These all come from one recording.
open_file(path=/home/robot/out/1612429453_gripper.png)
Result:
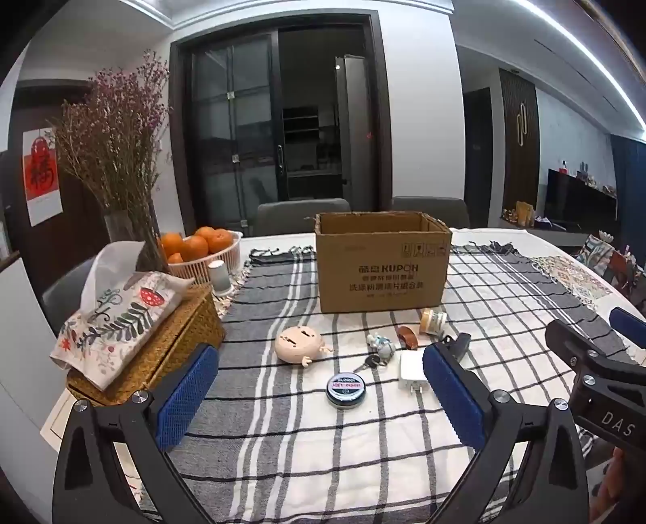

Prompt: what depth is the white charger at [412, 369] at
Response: About 290 mm from the camera.

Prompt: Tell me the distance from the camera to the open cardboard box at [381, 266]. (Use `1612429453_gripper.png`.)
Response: It's 397 mm away.

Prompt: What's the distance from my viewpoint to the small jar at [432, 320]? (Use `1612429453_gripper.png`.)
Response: Approximately 357 mm.

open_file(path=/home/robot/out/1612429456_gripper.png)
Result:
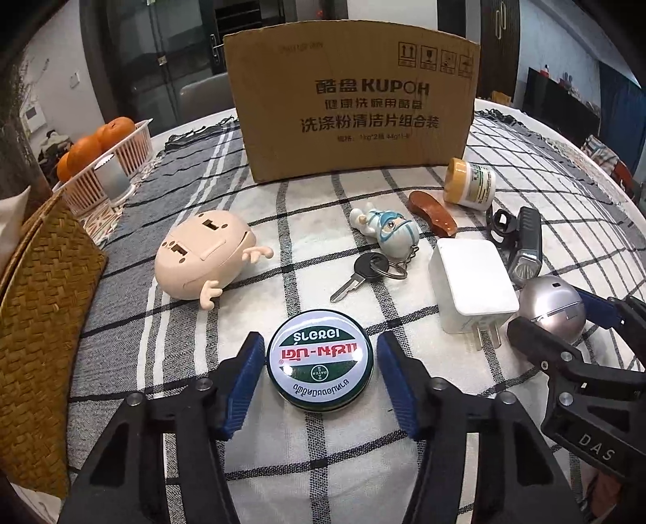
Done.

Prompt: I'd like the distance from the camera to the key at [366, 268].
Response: Estimated at 151 mm.

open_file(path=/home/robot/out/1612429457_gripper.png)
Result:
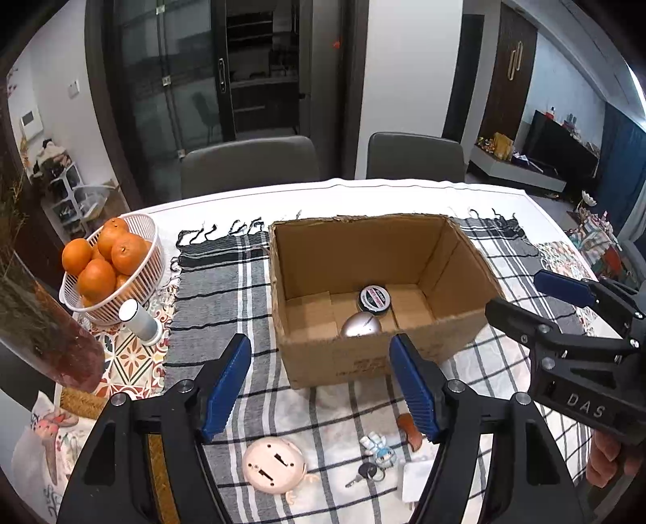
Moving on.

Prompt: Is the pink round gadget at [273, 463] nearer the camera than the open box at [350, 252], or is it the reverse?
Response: Looks like the pink round gadget.

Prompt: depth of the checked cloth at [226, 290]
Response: I'd say 391 mm.

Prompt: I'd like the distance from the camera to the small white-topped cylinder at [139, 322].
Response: Roughly 286 mm.

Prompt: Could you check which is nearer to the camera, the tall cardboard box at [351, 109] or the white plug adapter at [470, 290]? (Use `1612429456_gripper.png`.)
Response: Going with the white plug adapter.

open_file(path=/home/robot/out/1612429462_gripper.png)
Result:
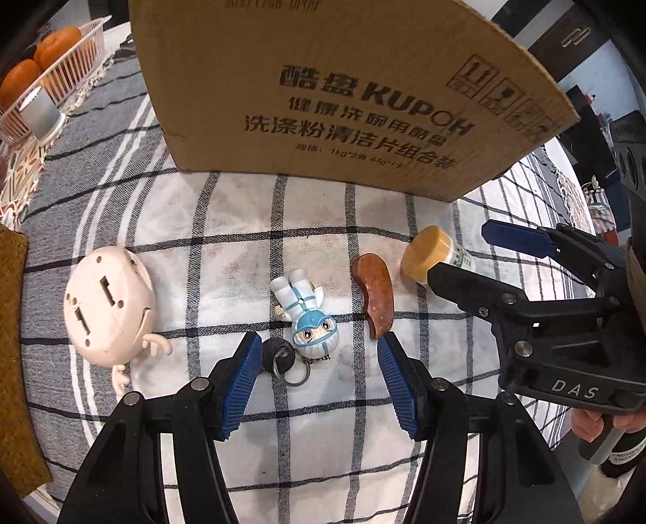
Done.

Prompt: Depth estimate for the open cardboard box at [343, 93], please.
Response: The depth is 91 mm.

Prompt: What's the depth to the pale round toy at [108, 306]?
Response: Its depth is about 93 mm.

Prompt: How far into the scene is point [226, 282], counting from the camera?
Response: Maybe 145 mm.

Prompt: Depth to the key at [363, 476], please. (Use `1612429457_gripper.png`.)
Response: Roughly 218 mm from the viewpoint.

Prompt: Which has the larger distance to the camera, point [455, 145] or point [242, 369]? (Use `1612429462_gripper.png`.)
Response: Point [455, 145] is the farther one.

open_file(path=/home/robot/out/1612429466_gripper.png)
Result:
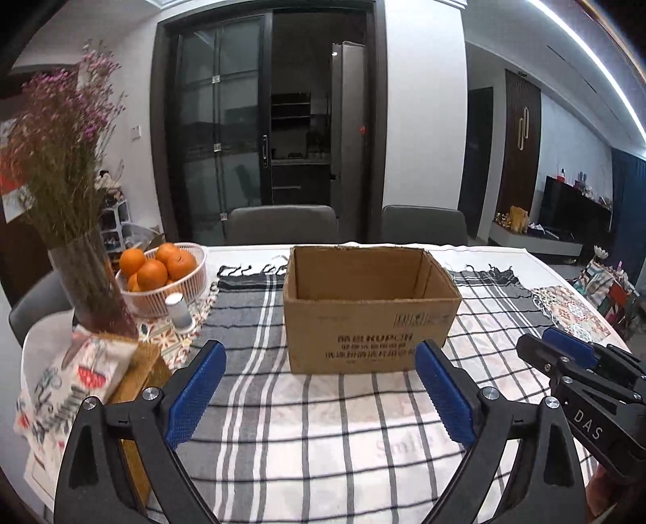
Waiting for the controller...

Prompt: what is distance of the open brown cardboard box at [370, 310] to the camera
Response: It's 291 mm away.

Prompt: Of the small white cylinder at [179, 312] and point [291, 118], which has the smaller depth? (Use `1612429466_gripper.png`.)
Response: The small white cylinder at [179, 312] is nearer.

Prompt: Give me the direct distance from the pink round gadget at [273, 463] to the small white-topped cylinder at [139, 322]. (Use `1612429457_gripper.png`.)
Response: ~263 mm

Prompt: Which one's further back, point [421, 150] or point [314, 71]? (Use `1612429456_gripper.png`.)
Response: Point [421, 150] sits farther back.

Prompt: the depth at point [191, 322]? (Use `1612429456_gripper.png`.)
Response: It's about 140 mm away.

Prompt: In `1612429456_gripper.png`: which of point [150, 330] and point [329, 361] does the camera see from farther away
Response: Point [150, 330] is further.

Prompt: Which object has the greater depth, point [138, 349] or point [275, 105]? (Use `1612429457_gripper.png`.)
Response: Point [275, 105] is farther.

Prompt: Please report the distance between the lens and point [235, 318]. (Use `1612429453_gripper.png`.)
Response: 450 mm.

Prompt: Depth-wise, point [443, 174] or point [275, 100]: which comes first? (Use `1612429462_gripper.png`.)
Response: Closer: point [275, 100]

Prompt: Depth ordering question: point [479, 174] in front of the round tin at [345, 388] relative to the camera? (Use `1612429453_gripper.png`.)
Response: No.

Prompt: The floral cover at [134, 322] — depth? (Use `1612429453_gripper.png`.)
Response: Looks like 234 mm.

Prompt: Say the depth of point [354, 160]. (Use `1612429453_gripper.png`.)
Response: Estimated at 1731 mm.

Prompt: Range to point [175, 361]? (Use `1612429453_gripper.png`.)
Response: Maybe 251 mm.

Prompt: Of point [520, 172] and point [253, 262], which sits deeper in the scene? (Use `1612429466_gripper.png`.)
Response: Point [520, 172] is the farther one.

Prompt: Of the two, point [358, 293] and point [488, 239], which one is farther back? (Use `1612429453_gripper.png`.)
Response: That's point [488, 239].

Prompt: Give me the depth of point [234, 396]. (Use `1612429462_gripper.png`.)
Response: Close to 78 mm.

